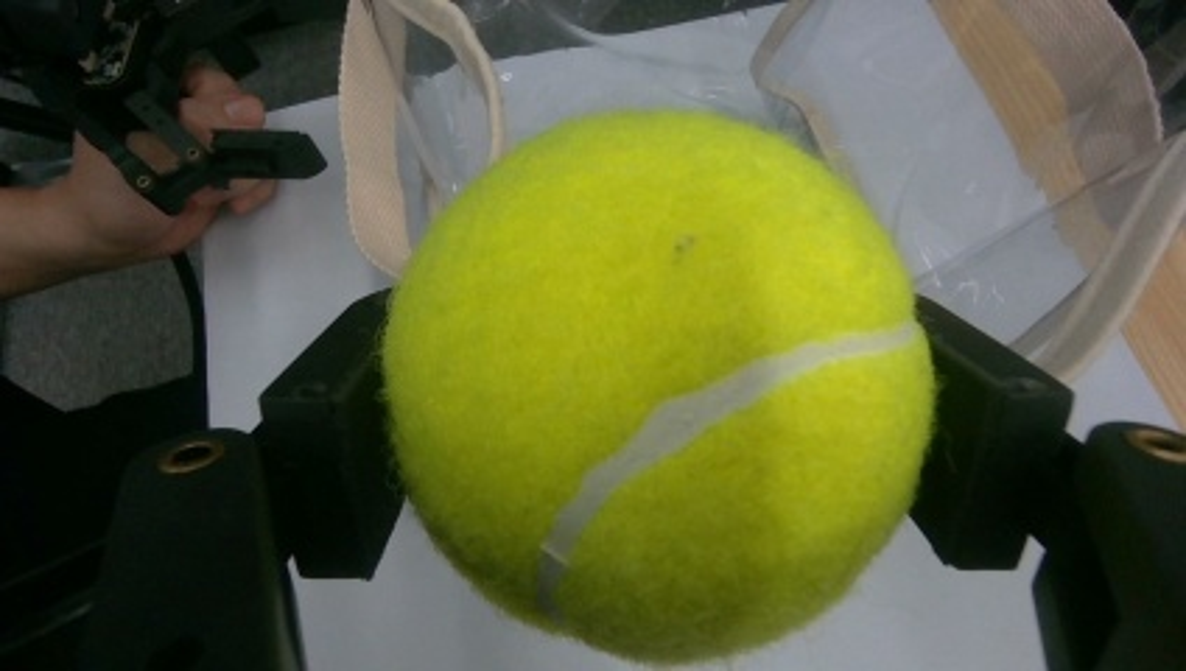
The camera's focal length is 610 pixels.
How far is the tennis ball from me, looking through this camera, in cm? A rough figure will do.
5 centimeters
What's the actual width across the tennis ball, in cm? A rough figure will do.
5 centimeters
